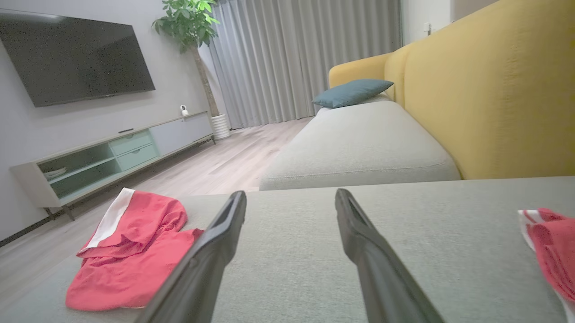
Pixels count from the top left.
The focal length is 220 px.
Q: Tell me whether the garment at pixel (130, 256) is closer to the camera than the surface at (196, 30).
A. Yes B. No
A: A
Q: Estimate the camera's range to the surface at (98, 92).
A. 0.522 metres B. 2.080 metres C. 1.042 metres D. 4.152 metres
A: B
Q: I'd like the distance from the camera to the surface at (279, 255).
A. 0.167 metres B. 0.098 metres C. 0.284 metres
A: C
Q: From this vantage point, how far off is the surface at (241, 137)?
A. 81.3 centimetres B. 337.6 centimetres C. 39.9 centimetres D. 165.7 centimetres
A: B
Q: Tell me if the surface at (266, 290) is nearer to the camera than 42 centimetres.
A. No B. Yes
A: B
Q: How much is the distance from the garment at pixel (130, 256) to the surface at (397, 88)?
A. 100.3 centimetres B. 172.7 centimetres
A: B
